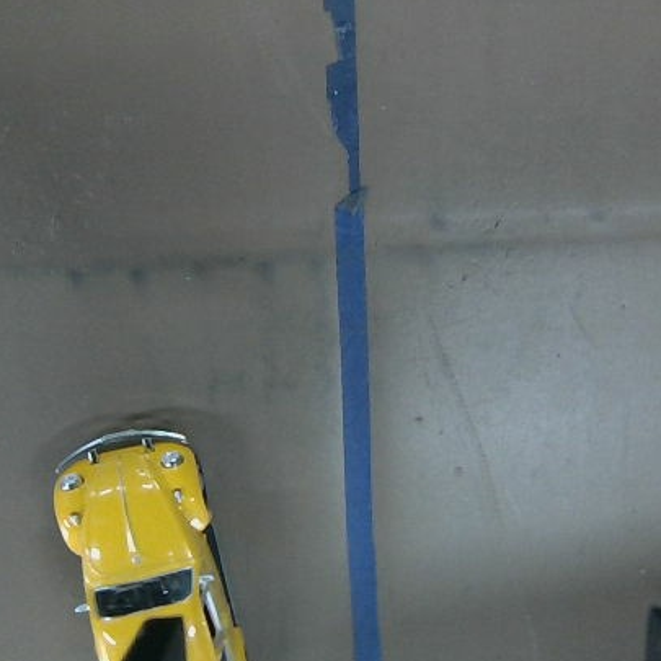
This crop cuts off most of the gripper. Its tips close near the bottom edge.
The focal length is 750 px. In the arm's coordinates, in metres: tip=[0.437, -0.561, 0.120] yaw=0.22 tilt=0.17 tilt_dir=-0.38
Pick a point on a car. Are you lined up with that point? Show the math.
Car: at (131, 510)
Spot straight below the gripper: (342, 457)
Offset right in the image ≈ -0.072 m
Offset up in the image ≈ -0.005 m
Image right, in the arm's axes = (cos(yaw), sin(yaw)) = (cos(0.22), sin(0.22)) = (0.976, 0.218)
Image up, in the arm's axes = (-sin(yaw), cos(yaw)) = (-0.218, 0.976)
Move = offset right * image right + offset up * image up = -0.072 * (0.976, 0.218) + (-0.005) * (-0.218, 0.976) = (-0.069, -0.021) m
New position = tip + move = (0.437, -0.561) + (-0.069, -0.021) = (0.368, -0.582) m
Distance to move = sqrt((-0.069)^2 + (-0.021)^2) = 0.072 m
Lined up (within 0.02 m)? 0.072 >= 0.02, so no
